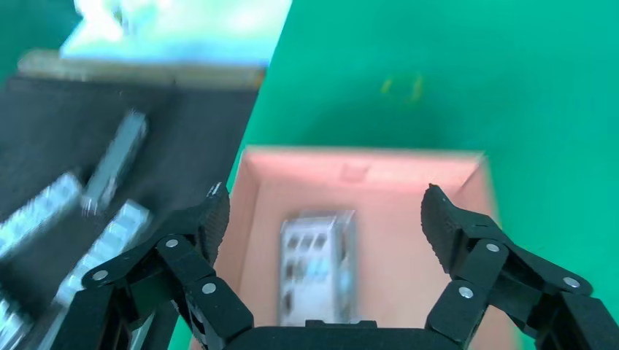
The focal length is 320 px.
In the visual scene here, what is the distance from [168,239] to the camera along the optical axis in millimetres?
109

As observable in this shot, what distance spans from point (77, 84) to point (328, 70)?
0.425 m

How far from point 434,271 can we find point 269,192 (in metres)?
0.161

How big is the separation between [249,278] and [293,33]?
0.945ft

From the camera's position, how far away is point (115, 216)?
1.270 feet

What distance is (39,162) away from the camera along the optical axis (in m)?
0.442

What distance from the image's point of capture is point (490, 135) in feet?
0.969

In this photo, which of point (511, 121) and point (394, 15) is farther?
point (394, 15)

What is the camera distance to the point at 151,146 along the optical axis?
1.410ft

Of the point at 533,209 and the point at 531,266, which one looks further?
the point at 533,209

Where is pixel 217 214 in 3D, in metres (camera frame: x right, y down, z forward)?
(-0.040, 0.016, 0.139)

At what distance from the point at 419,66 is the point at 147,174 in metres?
0.355

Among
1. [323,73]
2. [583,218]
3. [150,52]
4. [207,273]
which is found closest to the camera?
[207,273]

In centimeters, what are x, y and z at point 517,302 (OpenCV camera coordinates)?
(6.8, 4.1, 10.3)

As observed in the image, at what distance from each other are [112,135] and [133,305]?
0.426 meters

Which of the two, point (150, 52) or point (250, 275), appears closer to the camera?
point (250, 275)

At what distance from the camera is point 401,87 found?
12.96 inches

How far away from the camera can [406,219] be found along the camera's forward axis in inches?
11.01

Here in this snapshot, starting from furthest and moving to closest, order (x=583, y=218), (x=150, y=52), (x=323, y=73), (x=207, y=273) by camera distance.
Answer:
(x=150, y=52)
(x=323, y=73)
(x=583, y=218)
(x=207, y=273)

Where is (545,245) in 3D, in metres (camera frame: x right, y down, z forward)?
(0.187, 0.053, 0.250)

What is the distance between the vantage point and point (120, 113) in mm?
465

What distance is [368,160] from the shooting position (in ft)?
0.859

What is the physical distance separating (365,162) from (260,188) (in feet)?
0.349
